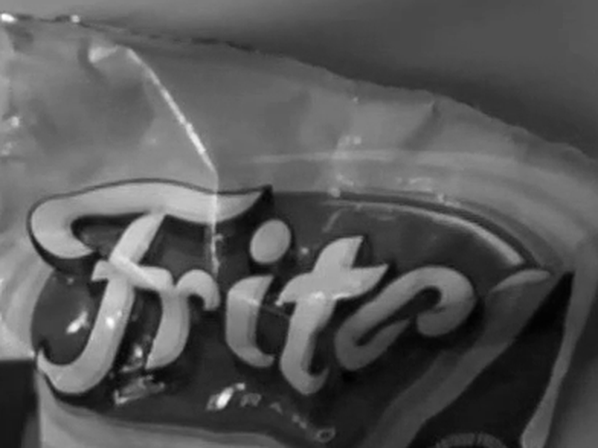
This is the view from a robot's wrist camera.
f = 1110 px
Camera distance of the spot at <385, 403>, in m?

0.201 m

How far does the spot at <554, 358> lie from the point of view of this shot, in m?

0.221 m

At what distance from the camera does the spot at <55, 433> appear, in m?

0.209 m

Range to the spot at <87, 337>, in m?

0.202 m

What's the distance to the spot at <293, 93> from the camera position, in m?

0.188 m

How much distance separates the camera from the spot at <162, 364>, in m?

0.203 m

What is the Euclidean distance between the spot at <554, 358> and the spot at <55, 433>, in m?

0.096 m

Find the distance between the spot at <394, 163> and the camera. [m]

0.191 m

